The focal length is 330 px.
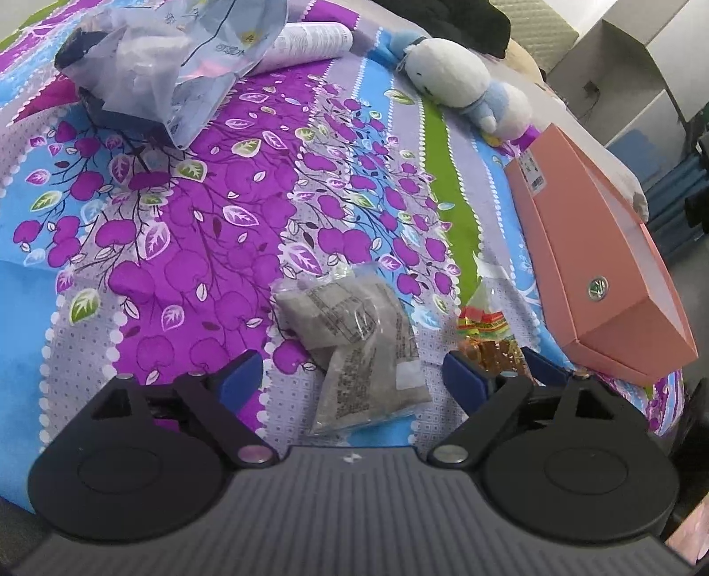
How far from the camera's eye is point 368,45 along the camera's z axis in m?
0.432

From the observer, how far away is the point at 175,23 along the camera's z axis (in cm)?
19.5

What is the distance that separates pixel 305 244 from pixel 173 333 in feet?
0.315

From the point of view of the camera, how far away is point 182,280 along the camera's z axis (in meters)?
0.158

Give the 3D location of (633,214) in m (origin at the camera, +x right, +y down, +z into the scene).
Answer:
(0.541, -0.124, 0.464)

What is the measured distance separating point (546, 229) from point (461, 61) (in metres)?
0.270

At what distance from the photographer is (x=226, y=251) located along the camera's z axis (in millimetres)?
180

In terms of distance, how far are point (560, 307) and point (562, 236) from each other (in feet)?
0.281

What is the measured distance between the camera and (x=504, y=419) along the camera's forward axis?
71 millimetres

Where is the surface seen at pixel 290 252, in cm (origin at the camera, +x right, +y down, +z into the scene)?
(-3.9, -1.5, 19.7)

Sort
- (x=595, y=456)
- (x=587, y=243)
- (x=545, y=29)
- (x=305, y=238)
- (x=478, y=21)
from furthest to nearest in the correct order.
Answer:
(x=545, y=29) → (x=478, y=21) → (x=587, y=243) → (x=305, y=238) → (x=595, y=456)

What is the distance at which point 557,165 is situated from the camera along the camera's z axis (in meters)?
0.353

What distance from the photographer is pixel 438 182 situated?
0.343 meters

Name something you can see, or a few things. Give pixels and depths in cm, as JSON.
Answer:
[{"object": "patterned bedspread", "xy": [186, 247], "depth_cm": 16.6}, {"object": "open pink box", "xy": [594, 247], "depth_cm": 27.3}, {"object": "crumpled translucent bag", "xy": [177, 66], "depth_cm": 11.2}, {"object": "white tube", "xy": [309, 42], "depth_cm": 31.9}]

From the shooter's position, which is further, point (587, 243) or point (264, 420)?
point (587, 243)

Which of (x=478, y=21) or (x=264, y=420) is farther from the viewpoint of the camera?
(x=478, y=21)

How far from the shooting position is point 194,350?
0.146m

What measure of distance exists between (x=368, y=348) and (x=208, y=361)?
8.0cm
